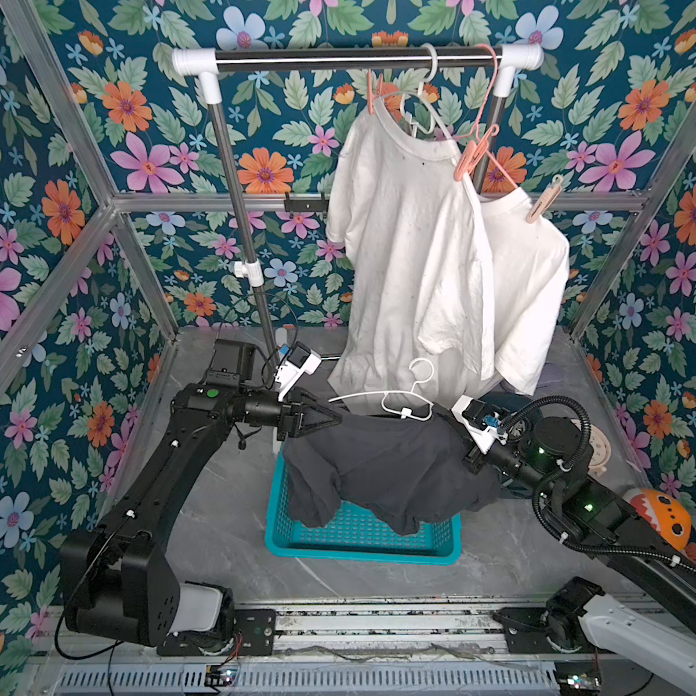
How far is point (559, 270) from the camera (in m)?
0.606
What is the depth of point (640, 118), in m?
0.834
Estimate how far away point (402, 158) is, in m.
0.659
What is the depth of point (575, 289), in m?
1.164
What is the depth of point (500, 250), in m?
0.674
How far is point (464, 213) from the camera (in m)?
0.586
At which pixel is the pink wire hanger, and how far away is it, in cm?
(486, 137), 53.6 cm
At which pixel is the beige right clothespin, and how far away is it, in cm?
(552, 191), 56.8 cm
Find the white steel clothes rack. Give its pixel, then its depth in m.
(248, 273), 0.778 m
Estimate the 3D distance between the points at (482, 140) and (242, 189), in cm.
57.9
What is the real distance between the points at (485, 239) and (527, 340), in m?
0.206
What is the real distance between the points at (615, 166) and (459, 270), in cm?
55.3
